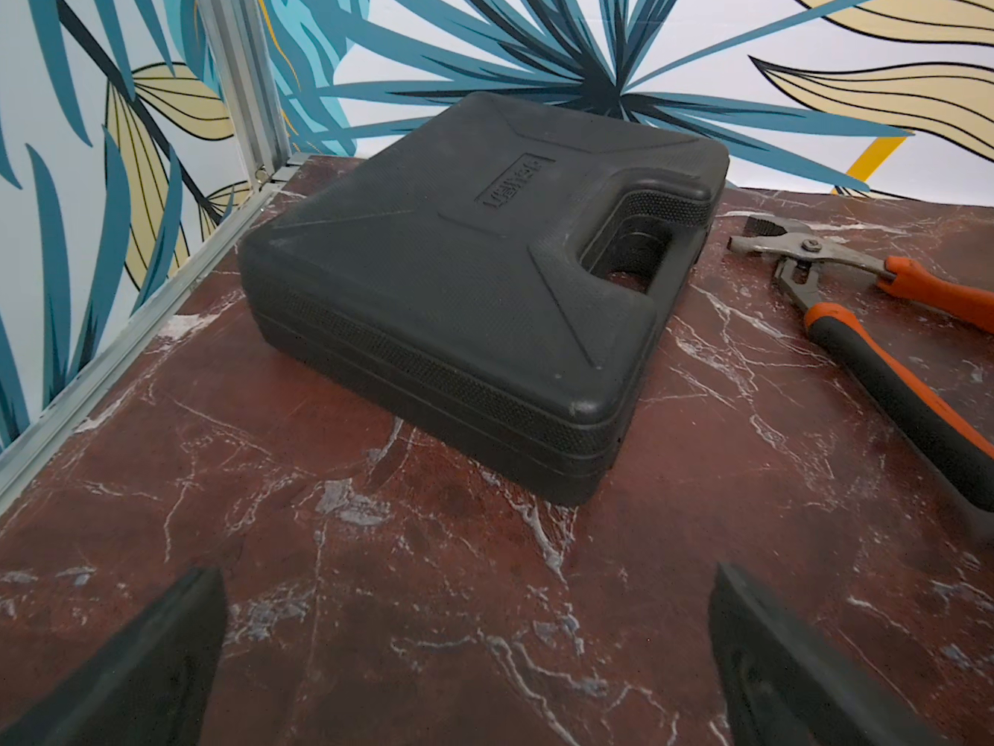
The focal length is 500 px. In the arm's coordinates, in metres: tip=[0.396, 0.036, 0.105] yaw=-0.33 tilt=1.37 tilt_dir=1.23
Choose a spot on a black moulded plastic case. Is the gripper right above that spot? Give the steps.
Black moulded plastic case: at (442, 291)
Spot straight below the gripper: (453, 736)
Offset right in the image ≈ -0.007 m
Offset up in the image ≈ 0.121 m
Image right, in the arm's axes = (cos(yaw), sin(yaw)) = (cos(-0.33), sin(-0.33)) = (0.946, -0.324)
Image up, in the arm's axes = (-sin(yaw), cos(yaw)) = (0.324, 0.946)
Move = offset right × image right + offset up × image up = -0.007 × (0.946, -0.324) + 0.121 × (0.324, 0.946) = (0.033, 0.117) m
New position = tip + move = (0.396, 0.036) + (0.033, 0.117) = (0.429, 0.153) m
Distance to move = √(0.033² + 0.117²) = 0.122 m
Lined up (within 0.02 m)? 0.122 ≥ 0.02, so no
